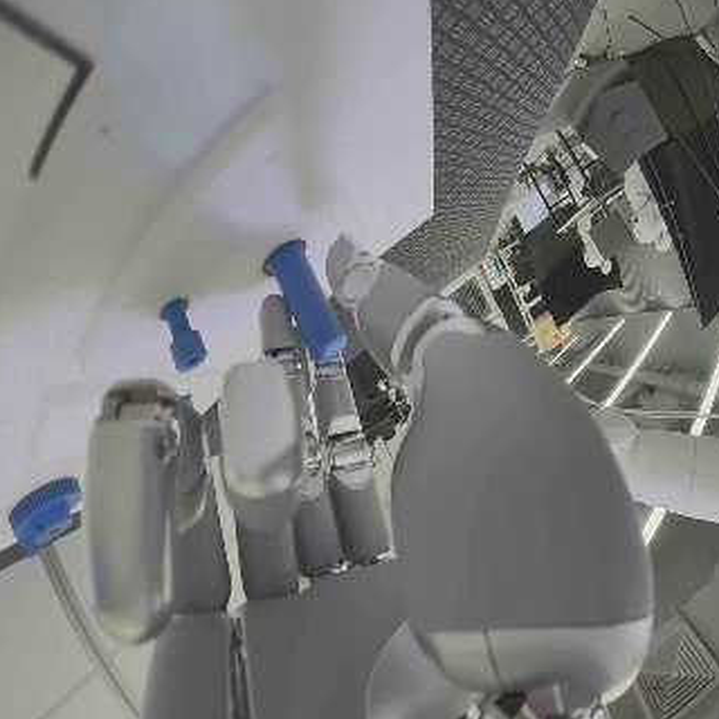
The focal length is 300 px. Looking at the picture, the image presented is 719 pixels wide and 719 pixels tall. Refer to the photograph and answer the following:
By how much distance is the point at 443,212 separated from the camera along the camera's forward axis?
0.759ft

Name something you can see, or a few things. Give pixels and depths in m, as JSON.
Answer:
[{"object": "blue peg", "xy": [304, 295], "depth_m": 0.125}]

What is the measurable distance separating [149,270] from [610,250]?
2800 mm

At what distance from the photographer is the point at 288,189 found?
105 mm

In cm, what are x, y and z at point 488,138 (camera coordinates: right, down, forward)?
(7.6, -11.2, 15.9)

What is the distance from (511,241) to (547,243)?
24.04 inches

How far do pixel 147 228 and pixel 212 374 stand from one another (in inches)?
5.39

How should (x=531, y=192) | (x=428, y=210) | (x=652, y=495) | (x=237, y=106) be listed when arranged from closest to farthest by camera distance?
(x=237, y=106) < (x=428, y=210) < (x=652, y=495) < (x=531, y=192)

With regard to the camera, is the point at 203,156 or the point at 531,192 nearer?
the point at 203,156

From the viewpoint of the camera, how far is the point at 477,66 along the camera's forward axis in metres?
0.10

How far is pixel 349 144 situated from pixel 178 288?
0.08 m

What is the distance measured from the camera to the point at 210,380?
0.21 m

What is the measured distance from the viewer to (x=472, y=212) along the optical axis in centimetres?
27.3

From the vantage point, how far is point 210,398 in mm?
242

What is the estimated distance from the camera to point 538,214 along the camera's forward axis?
6.818ft

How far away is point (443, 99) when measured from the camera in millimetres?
113

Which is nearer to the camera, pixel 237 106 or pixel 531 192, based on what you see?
pixel 237 106

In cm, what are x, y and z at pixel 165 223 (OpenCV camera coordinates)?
(-5.8, -3.2, 7.7)
